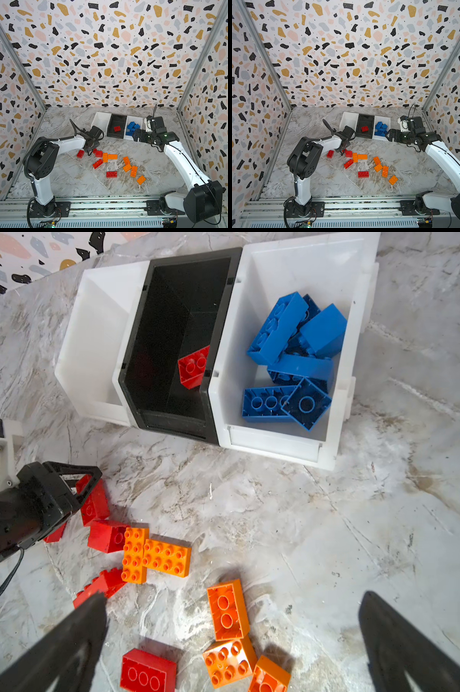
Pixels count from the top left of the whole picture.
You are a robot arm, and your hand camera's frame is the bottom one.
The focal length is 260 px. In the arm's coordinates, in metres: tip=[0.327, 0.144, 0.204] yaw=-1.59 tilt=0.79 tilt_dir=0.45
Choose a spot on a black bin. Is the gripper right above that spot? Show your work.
Black bin: pixel (174, 311)
Going straight down, the gripper lands at: (308, 552)
Error right in the picture ≈ -0.143 m
Error up in the picture ≈ 0.279 m
Picture right, in the arm's axes = (cos(yaw), sin(yaw)) = (cos(-1.59), sin(-1.59)) = (-0.019, -1.000)
Picture up, in the arm's axes = (-sin(yaw), cos(yaw)) = (1.000, -0.019)
Move = error right × picture right + error up × picture up = -0.143 × (-0.019, -1.000) + 0.279 × (1.000, -0.019) = (0.282, 0.138) m
Goal = tip + move = (0.327, 0.144) + (0.282, 0.138) = (0.609, 0.282) m
Length of the move = √(0.282² + 0.138²) = 0.314 m
Lined up (within 0.02 m)? 0.314 ≥ 0.02, so no
